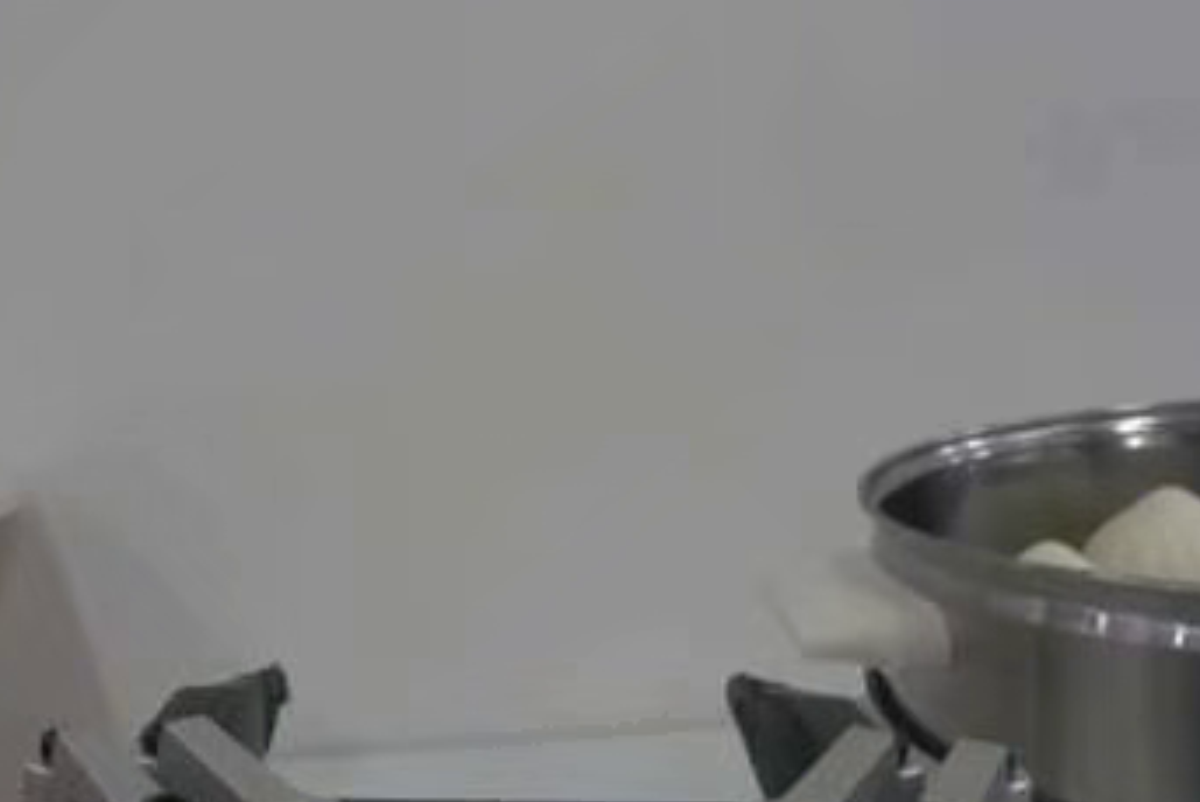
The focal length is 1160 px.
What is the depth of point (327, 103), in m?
0.752
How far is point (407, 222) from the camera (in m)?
0.752
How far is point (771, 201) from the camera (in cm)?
71.9
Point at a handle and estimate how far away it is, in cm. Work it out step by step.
Position in the image: (858, 618)
Edges: (771, 607), (935, 607)
Span in the image = 935 - 771 = 164 px
True span: about 5.2 cm
Distance = focal length * true span / span in the image = 1160 * 5.2 / 164 = 36.8 cm
